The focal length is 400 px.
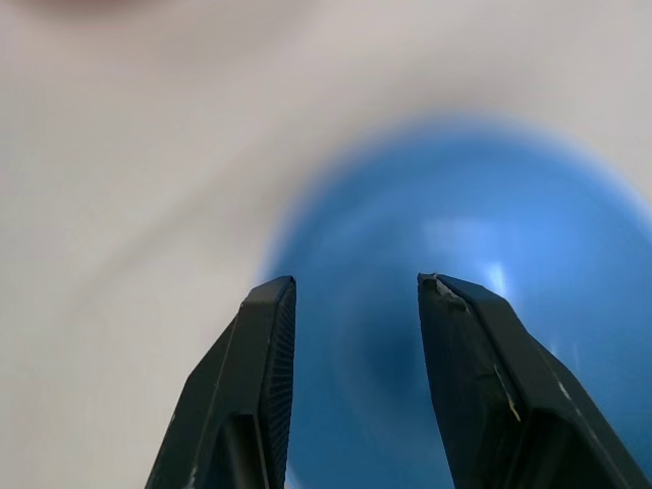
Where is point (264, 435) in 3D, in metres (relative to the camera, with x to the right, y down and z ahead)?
(-0.008, 0.029, 0.060)

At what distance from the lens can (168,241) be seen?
0.17 meters

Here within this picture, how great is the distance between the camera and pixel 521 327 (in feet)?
0.22

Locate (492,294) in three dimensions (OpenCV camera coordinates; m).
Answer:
(0.033, 0.010, 0.077)

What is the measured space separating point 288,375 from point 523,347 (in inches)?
1.77

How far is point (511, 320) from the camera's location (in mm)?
68

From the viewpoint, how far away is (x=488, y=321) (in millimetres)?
68

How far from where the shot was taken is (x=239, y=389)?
0.200ft

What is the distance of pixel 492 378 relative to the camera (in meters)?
0.06

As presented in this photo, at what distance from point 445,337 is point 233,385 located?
4.2 cm

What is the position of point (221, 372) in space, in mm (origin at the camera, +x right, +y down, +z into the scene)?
(-16, 20, 64)

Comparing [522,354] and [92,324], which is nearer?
[522,354]

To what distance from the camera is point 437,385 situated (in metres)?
0.09

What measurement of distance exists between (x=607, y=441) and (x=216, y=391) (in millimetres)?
56

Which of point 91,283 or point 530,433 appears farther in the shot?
point 91,283

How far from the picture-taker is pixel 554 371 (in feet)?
0.20

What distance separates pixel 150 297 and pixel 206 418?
0.404ft

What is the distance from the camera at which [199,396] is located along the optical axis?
61 millimetres
